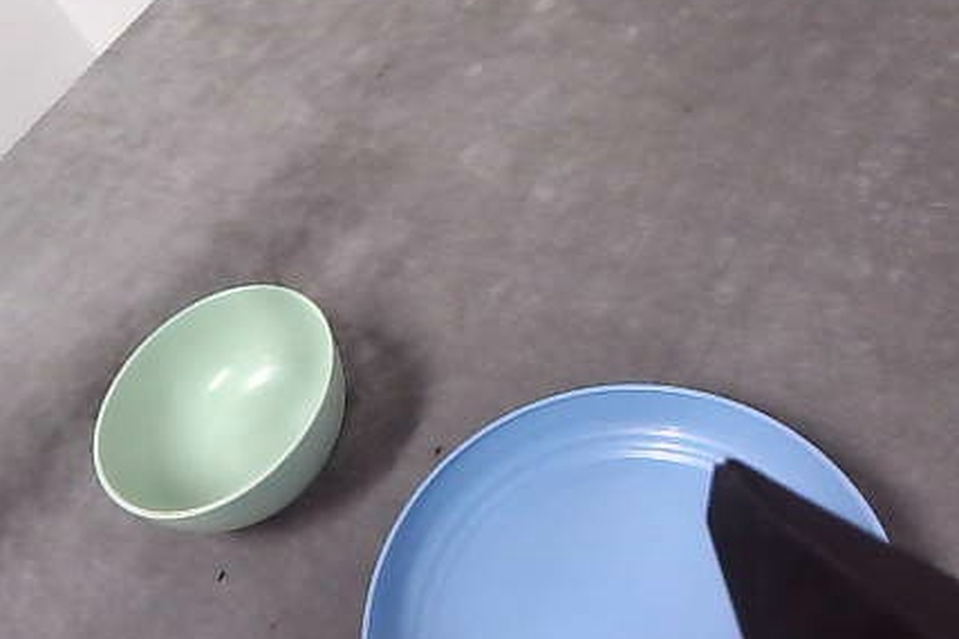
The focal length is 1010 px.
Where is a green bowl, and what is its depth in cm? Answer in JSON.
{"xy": [218, 424], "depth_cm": 55.4}
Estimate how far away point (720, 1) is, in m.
0.610
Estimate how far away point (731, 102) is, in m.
0.552
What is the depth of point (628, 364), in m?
0.471
